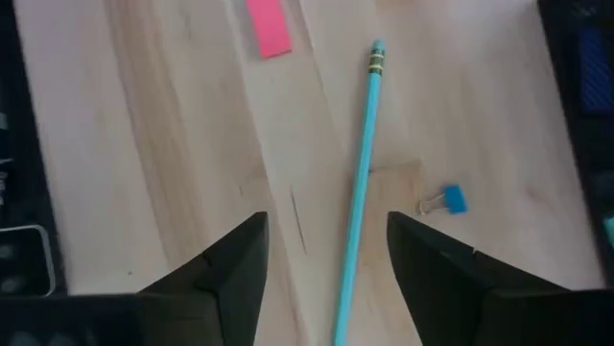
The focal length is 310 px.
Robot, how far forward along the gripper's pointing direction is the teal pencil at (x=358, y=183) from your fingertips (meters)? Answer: 0.071
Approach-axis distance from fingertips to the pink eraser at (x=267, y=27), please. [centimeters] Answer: 11.8
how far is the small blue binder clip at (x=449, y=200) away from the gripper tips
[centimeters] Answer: 9.4
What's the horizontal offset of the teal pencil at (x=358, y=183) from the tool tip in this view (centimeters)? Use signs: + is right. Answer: +1.9
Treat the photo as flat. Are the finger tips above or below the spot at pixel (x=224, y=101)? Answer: below
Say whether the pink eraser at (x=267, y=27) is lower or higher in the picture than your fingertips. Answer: higher
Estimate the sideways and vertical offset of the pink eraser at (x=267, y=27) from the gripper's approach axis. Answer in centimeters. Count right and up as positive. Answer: [-3.5, +7.2]
